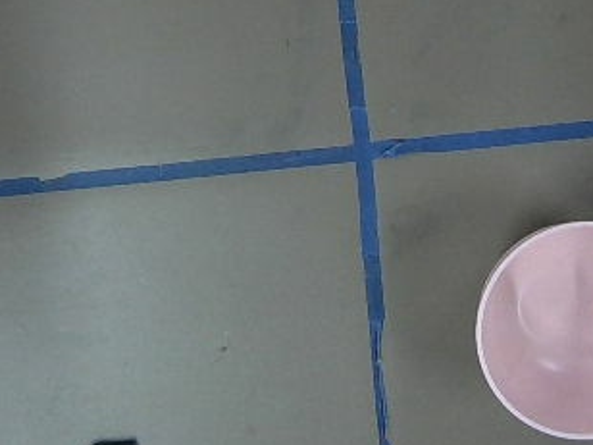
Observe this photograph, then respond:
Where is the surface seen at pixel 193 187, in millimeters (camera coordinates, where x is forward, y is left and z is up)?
(528, 60, 21)

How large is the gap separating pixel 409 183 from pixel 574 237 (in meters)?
0.101

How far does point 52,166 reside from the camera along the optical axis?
0.528m

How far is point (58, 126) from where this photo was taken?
52.4 centimetres

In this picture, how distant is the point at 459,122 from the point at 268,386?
194 mm

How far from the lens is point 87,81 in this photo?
0.519 metres

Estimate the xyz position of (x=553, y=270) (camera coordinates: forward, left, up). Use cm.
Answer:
(52.9, -15.2, -2.9)

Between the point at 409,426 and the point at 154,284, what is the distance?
0.574ft

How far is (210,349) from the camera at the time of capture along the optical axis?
54.5 cm

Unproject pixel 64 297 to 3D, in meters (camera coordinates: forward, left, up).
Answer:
(0.542, 0.136, -0.044)

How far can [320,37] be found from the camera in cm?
51.1

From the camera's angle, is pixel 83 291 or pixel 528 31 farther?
pixel 83 291

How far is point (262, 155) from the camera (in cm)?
52.4

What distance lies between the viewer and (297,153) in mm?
523

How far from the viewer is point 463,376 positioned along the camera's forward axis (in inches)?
21.48

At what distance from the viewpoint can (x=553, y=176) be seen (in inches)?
20.56

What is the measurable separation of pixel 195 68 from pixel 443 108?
147 millimetres

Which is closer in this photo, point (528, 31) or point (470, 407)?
point (528, 31)

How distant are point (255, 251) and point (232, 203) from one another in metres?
0.032

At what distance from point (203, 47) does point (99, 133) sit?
79mm
